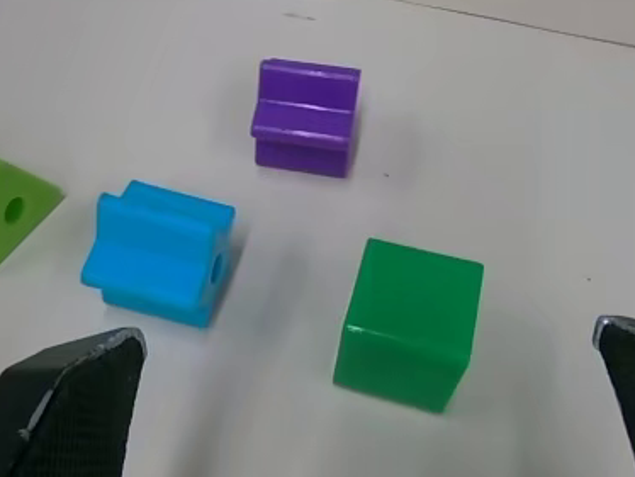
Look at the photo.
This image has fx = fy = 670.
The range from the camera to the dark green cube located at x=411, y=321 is 147 mm.
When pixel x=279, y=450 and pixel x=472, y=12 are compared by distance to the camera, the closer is pixel x=279, y=450.
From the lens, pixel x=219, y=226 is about 164 mm away.
